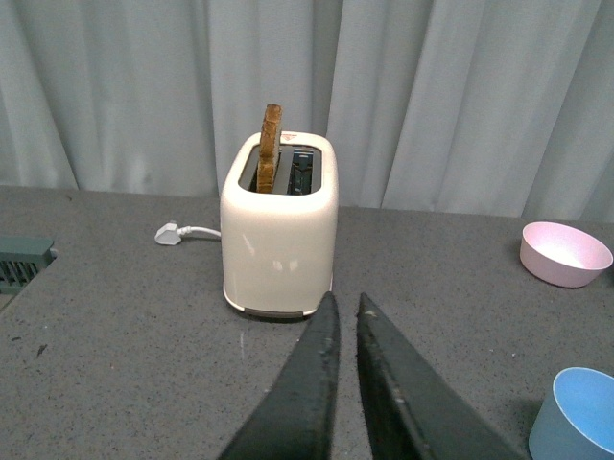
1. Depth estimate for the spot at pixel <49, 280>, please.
Roughly 504 mm.
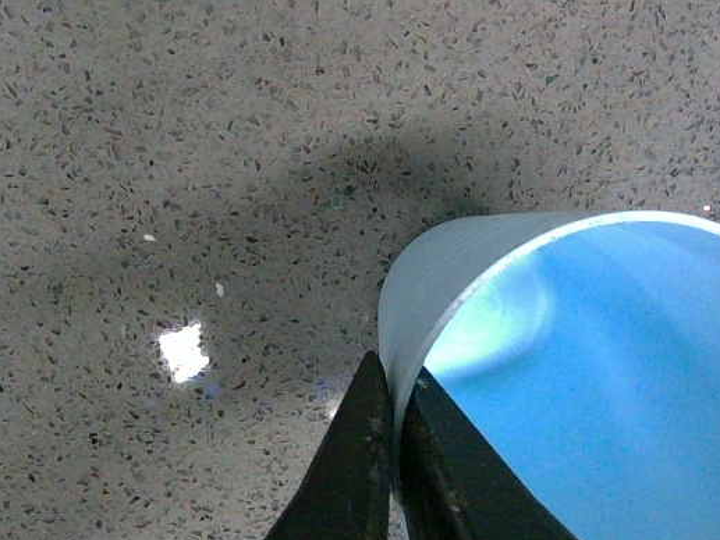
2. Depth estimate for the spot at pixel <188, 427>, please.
Roughly 165 mm.
